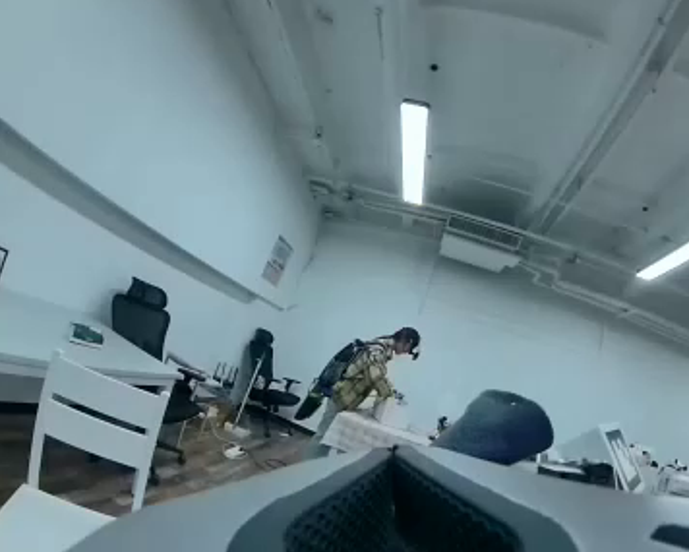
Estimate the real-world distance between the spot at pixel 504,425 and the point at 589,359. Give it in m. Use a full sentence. From the spot at pixel 504,425 to the point at 589,359 it is 4.18 metres.
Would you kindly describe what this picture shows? A tilted view of a white-walled room with chairs, tables and bright ceiling lights, where a person in a plaid shirt wearing a backpack leans over a table.
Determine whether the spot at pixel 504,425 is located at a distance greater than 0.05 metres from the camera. Yes.
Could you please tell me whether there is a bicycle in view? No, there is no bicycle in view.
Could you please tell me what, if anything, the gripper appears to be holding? Nothing visible
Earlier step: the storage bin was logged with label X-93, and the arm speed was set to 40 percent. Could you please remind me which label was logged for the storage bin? X-93
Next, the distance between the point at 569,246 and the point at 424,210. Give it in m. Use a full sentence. The distance from the point at 569,246 to the point at 424,210 is 1.68 metres.
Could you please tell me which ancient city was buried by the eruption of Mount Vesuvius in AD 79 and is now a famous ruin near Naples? The city was Pompeii.
